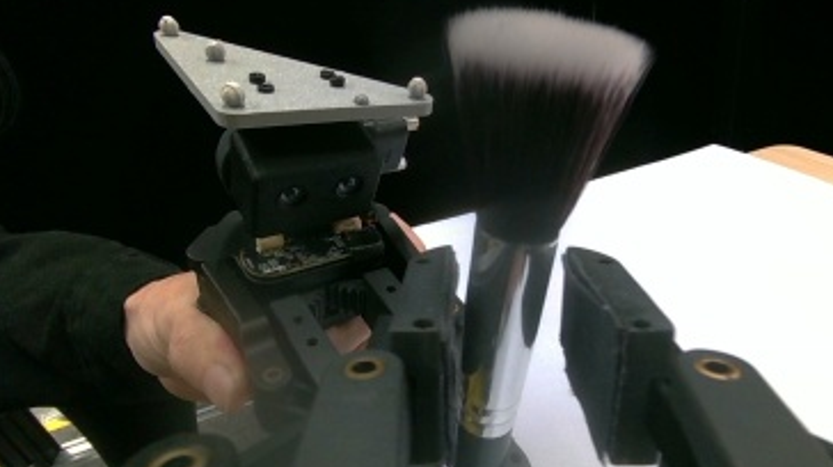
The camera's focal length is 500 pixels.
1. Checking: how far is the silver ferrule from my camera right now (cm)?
9.1
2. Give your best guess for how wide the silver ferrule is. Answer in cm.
1.4
